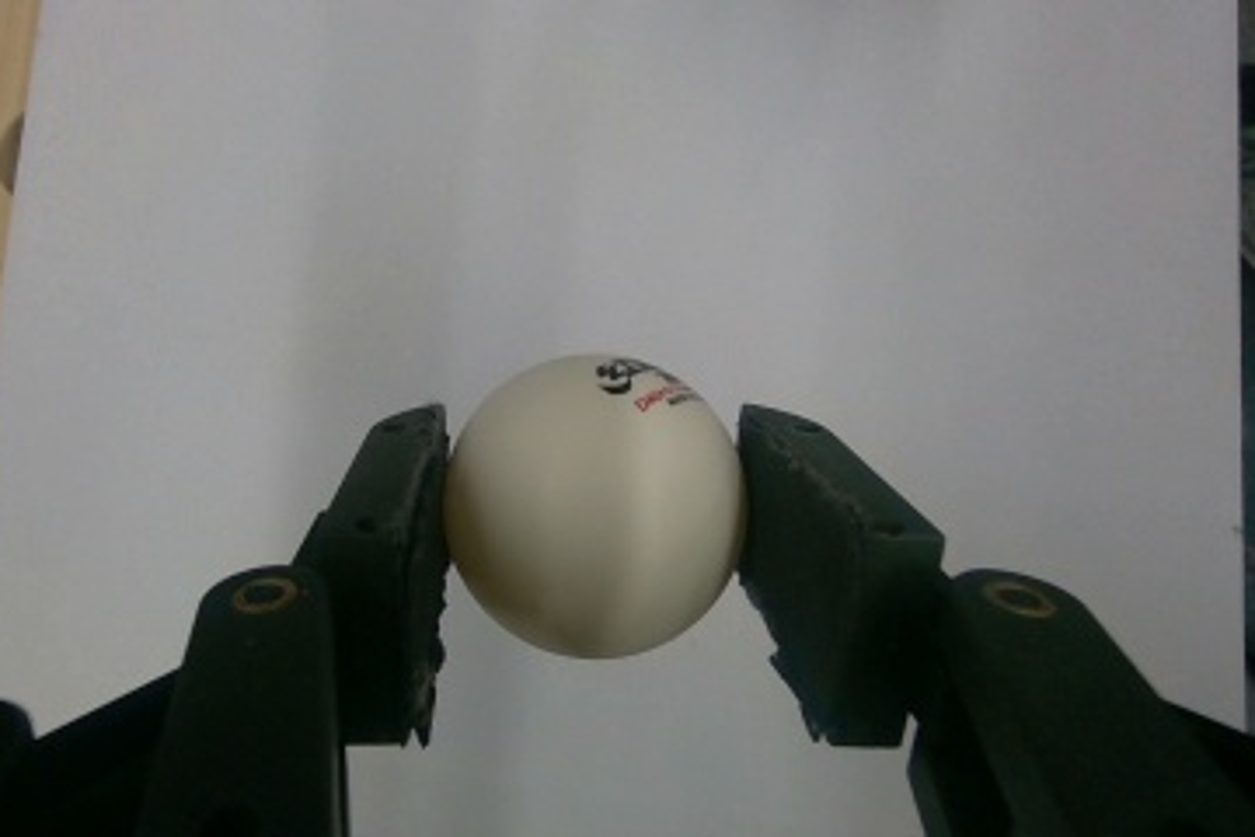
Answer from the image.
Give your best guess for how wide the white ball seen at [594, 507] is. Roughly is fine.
3 centimeters
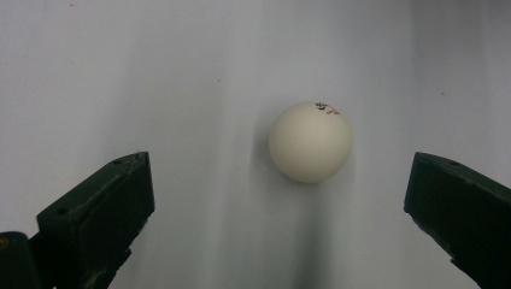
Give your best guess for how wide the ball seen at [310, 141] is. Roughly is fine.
4 centimeters
